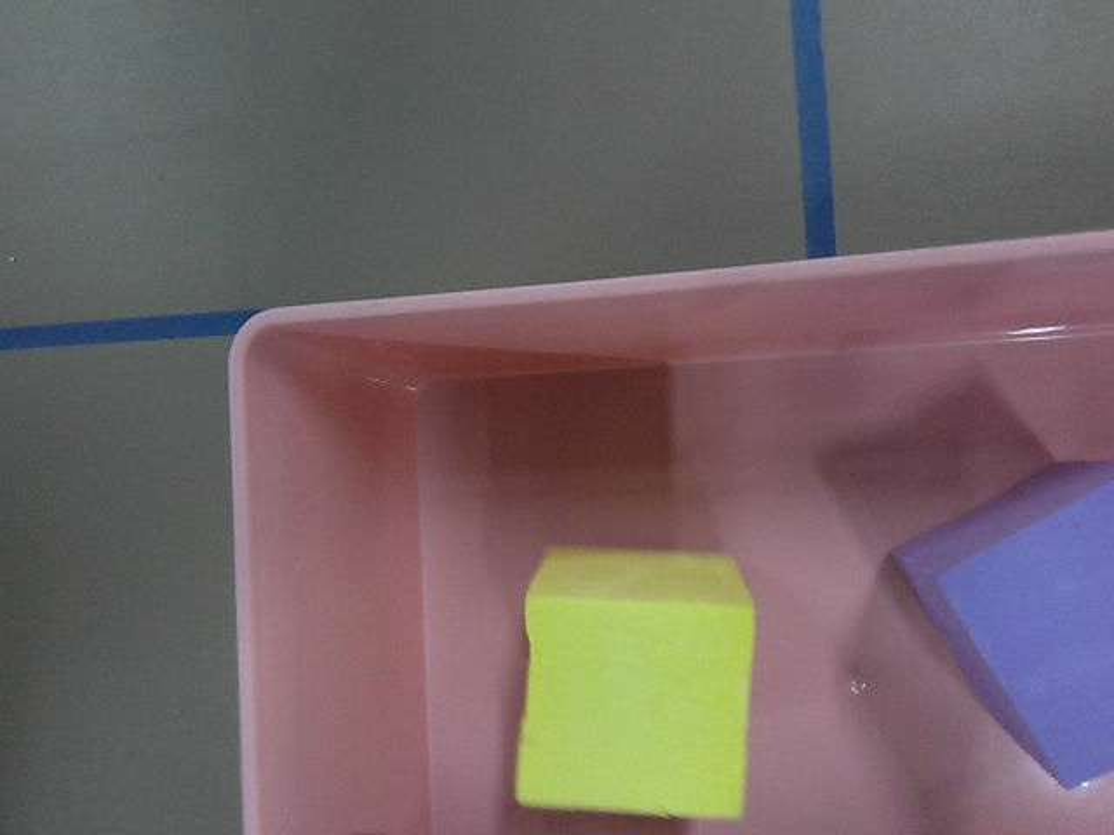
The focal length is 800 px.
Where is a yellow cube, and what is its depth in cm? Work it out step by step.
Position in the image: (639, 634)
Edge pixels: (529, 676), (750, 688)
Size in pixels = sqrt((750 - 529)^2 + (688 - 676)^2) = 221 px
Real size ≈ 6.1 cm
Distance = focal length * real size / size in pixels = 800 * 6.1 / 221 = 22.1 cm
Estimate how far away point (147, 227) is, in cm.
33.9
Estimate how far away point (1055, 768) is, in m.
0.200
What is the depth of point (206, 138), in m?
0.334
